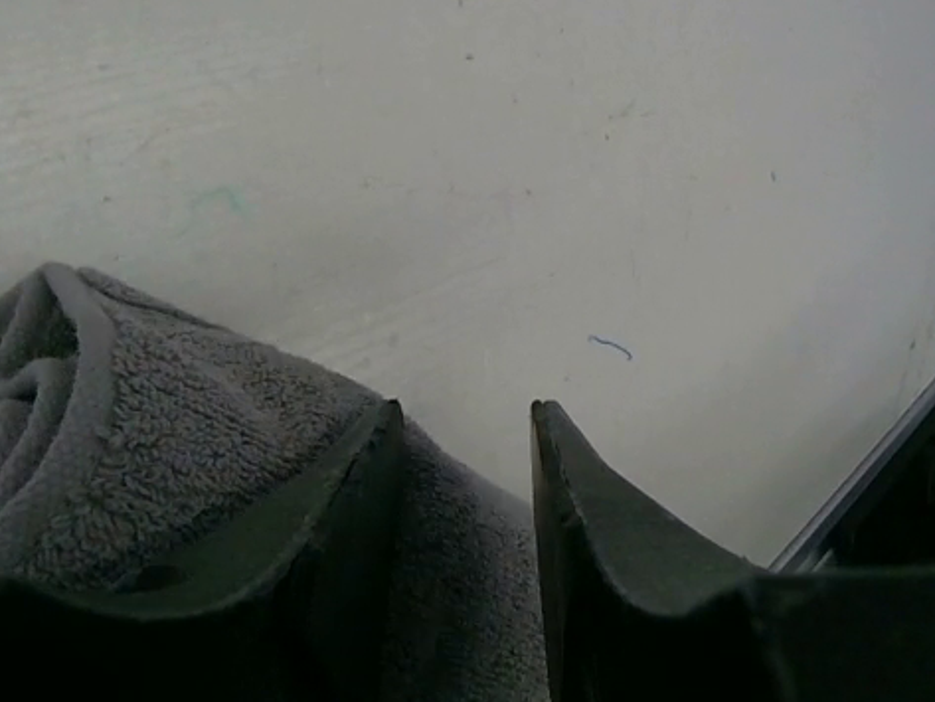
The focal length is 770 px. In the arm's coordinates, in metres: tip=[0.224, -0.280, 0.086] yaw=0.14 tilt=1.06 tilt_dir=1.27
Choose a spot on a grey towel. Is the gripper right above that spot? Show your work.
Grey towel: at (95, 426)
Spot straight below the gripper: (300, 389)
Gap right in the picture ≈ -0.061 m
Gap up in the picture ≈ -0.002 m
Picture right, in the arm's axes = (cos(yaw), sin(yaw)) = (cos(0.14), sin(0.14)) = (0.990, 0.140)
Picture up, in the arm's axes = (-sin(yaw), cos(yaw)) = (-0.140, 0.990)
Move = gap right × picture right + gap up × picture up = -0.061 × (0.990, 0.140) + (-0.002) × (-0.140, 0.990) = (-0.060, -0.011) m
Goal = tip + move = (0.224, -0.280) + (-0.060, -0.011) = (0.164, -0.291) m
Length of the move = √((-0.060)² + (-0.011)²) = 0.061 m
Lined up (within 0.02 m)? 0.061 ≥ 0.02, so no
